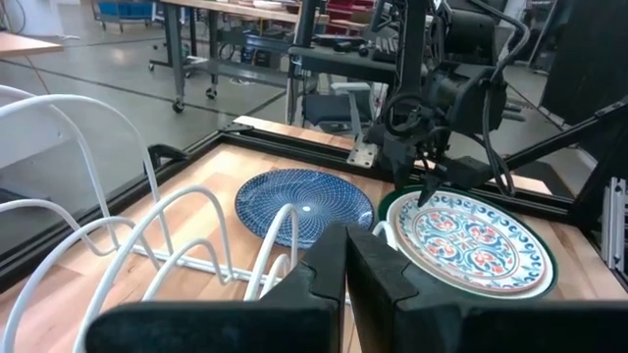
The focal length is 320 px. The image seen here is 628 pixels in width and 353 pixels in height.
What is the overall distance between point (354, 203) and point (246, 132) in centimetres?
33.6

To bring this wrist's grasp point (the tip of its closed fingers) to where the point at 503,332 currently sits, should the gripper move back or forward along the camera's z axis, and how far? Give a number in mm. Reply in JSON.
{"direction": "back", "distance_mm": 74}

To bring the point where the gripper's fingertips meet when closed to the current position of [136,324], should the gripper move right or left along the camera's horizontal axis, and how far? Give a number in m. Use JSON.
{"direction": "left", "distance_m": 0.030}

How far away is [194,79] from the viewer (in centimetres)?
386.9

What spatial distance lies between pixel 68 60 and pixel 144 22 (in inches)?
70.03

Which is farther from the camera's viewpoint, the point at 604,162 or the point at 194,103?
the point at 194,103

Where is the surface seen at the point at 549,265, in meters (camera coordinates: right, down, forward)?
(0.316, 0.117, 0.428)

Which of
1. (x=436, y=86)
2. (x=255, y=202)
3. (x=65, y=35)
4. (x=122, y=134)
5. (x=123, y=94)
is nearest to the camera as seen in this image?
(x=436, y=86)

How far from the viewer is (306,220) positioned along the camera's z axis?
0.484 m

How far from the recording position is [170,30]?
2843mm

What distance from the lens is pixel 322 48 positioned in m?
1.107

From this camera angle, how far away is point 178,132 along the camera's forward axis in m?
2.604

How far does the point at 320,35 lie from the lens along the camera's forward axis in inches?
45.36

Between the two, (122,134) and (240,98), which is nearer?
(122,134)

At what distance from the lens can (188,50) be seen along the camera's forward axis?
12.041 ft

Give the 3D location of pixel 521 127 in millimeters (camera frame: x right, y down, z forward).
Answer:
(2485, -624, 3825)

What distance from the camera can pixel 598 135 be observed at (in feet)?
1.689

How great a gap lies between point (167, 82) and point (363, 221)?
3773 mm

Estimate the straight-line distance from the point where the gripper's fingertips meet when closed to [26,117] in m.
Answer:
0.277

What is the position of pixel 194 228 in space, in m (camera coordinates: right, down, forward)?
(-0.171, 0.070, 0.445)

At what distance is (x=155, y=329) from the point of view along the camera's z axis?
0.035m

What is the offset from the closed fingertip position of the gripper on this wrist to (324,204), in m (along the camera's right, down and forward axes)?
(0.002, 0.022, 0.415)

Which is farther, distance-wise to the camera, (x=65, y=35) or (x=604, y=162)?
(x=65, y=35)

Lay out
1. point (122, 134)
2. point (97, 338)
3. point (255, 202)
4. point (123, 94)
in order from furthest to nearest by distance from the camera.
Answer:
point (123, 94) > point (122, 134) > point (255, 202) > point (97, 338)

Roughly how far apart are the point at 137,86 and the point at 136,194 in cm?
343.6

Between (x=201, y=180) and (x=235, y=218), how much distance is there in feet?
0.407

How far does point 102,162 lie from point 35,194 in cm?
46.7
